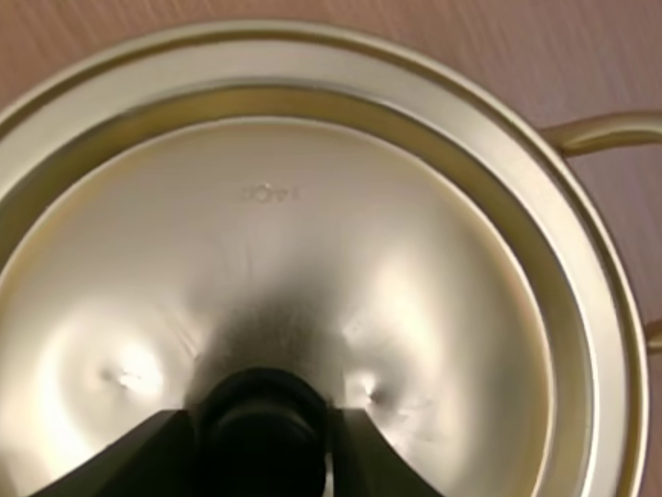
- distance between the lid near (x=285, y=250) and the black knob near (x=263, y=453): 0.044 meters.
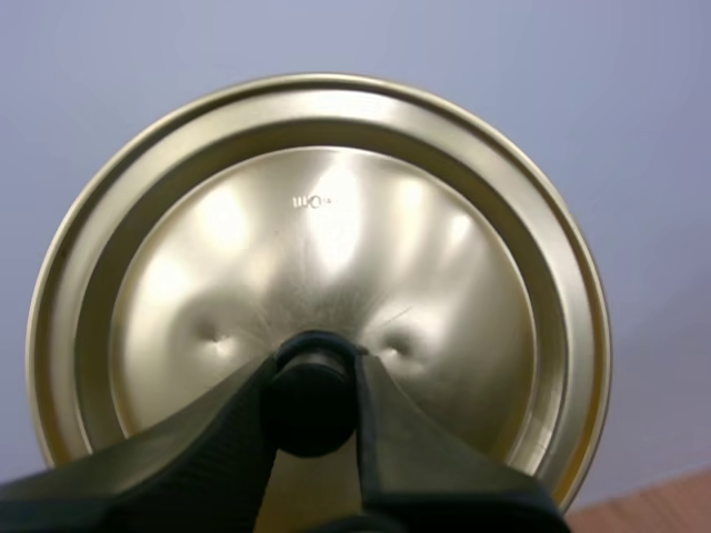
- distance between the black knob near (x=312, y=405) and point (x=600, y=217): 0.239 meters.
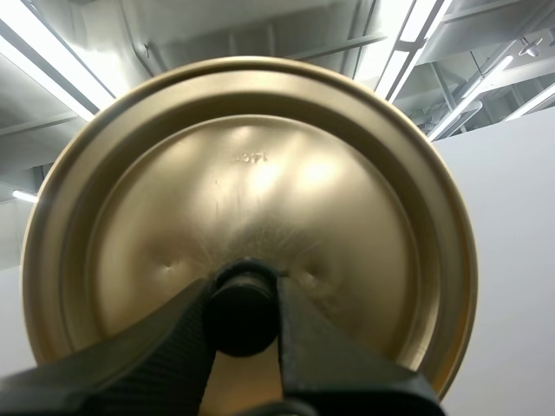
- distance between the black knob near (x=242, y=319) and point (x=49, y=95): 2.316 meters.
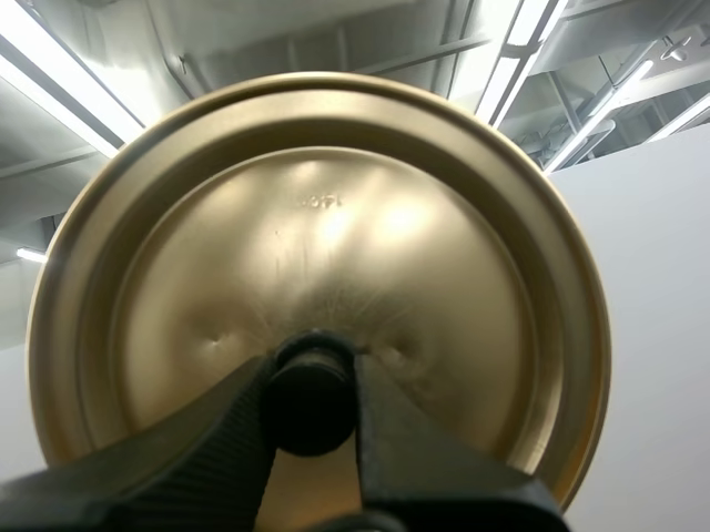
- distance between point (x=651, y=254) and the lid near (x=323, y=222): 0.445 meters.
